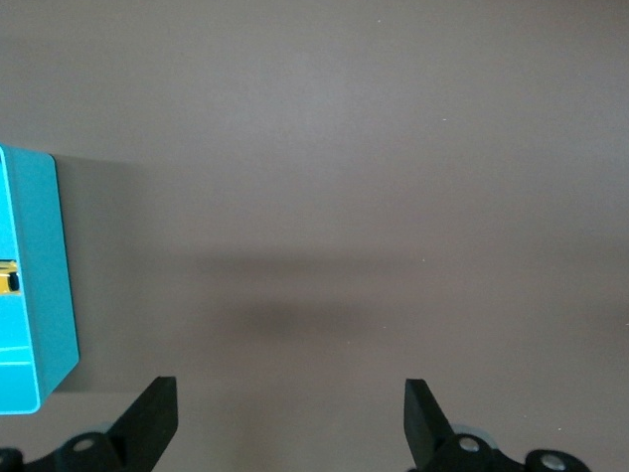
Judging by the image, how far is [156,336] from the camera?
22.04 inches

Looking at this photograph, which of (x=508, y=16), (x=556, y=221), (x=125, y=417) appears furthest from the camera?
(x=556, y=221)

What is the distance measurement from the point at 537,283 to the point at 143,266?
572 mm

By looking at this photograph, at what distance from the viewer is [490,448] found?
0.102 metres

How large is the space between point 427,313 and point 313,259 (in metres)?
0.189

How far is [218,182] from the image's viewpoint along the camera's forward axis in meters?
0.520

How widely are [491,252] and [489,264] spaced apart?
1.8 centimetres

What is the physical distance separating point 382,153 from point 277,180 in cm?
14.5

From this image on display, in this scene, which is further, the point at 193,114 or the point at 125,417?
the point at 193,114

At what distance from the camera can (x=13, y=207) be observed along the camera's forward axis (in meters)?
0.419

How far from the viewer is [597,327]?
585mm

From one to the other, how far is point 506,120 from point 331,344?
0.399m

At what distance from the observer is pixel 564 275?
56.6 cm

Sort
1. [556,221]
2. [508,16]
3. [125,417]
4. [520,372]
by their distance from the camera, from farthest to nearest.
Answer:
[520,372] → [556,221] → [508,16] → [125,417]

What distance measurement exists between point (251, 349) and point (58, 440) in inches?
13.27

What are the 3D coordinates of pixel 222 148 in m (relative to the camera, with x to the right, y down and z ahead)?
(-0.122, -0.116, 0.511)

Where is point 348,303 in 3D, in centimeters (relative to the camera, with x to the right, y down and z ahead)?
(4.9, 9.9, 56.1)

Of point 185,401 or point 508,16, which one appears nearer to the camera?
point 508,16

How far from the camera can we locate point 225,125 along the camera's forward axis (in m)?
0.505

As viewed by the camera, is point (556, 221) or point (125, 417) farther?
point (556, 221)

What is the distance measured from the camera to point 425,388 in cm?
13.9

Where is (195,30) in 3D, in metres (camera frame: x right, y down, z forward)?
(-0.149, -0.257, 0.482)

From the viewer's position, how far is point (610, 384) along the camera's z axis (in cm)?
60.5
